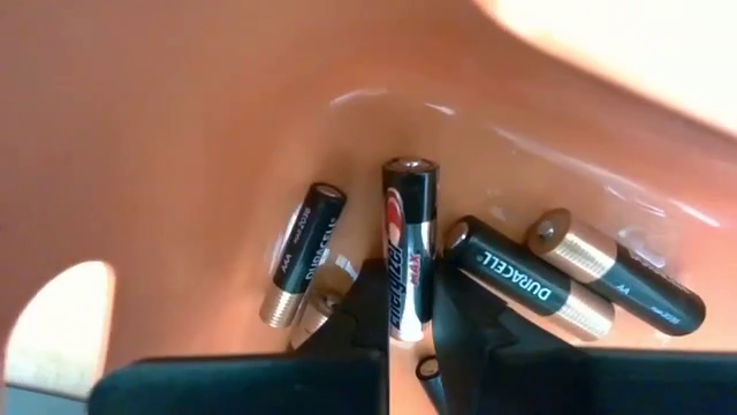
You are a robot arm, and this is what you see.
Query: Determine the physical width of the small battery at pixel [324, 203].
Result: Approximately 1.0 centimeters.
